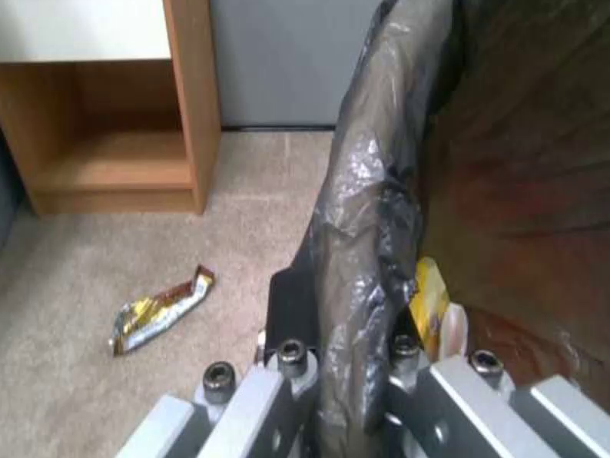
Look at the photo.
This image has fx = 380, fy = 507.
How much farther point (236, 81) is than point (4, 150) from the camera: 9 inches.
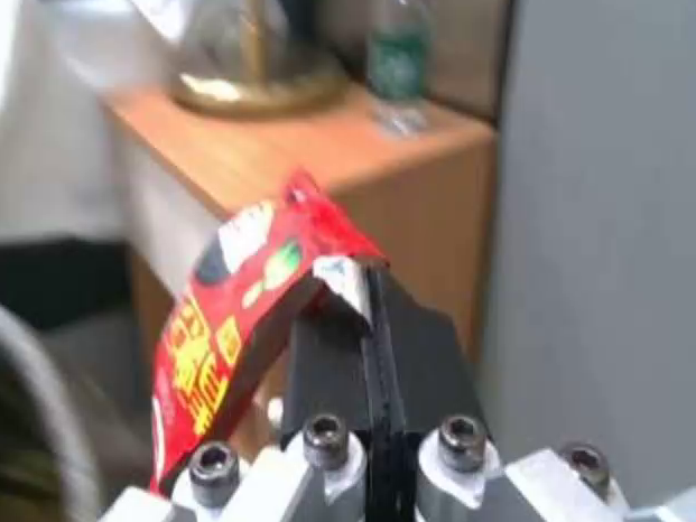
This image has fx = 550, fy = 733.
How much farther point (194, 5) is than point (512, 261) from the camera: 4 inches.
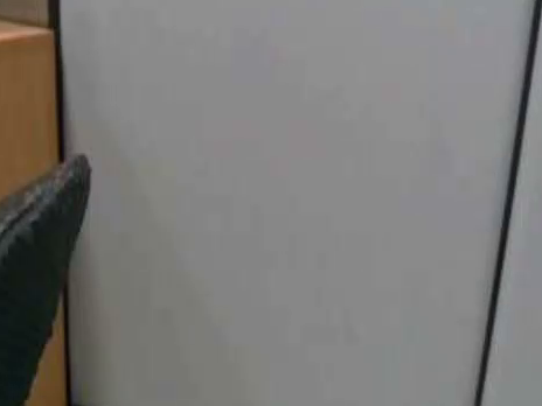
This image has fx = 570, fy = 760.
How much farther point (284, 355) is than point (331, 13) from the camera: 5 inches.
